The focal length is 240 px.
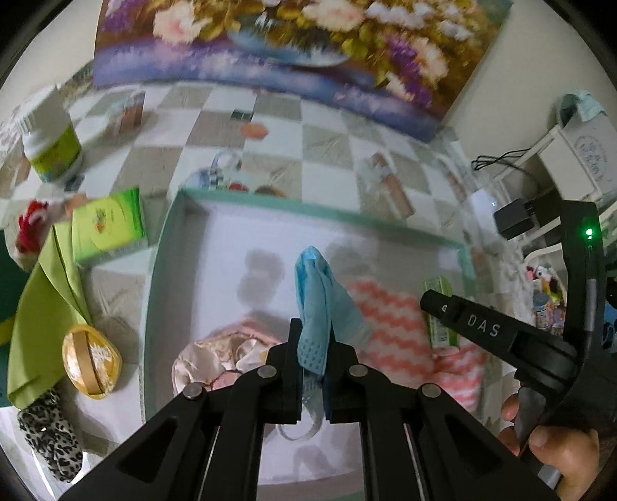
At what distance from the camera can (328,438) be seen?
0.443ft

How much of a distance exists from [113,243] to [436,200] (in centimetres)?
35.7

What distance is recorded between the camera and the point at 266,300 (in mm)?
164

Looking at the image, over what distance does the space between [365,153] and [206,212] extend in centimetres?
20.2

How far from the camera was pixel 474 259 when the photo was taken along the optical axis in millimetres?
281

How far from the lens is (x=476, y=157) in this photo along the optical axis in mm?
455

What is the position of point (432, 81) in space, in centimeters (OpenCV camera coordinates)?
(19.3, -26.9, 26.6)

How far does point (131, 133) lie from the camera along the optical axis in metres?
0.18

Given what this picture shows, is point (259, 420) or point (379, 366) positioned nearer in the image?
point (259, 420)

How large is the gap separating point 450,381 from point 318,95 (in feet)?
1.24

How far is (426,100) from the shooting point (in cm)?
29.5

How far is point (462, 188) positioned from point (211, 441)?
452 millimetres

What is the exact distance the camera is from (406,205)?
0.26 meters

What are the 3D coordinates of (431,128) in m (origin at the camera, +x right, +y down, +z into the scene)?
(0.213, -0.217, 0.336)

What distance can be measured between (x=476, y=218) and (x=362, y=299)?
307 millimetres

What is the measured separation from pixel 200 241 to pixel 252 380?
12.5cm

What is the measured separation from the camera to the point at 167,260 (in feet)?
0.47

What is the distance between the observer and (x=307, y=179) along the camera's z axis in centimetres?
22.4

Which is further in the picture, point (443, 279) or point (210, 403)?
point (443, 279)

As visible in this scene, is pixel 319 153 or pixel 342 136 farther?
pixel 342 136

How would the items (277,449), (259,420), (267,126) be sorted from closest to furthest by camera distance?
(259,420), (277,449), (267,126)

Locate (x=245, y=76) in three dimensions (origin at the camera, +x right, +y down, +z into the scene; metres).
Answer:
(-0.085, -0.242, 0.257)

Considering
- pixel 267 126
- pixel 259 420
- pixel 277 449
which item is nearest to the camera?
pixel 259 420
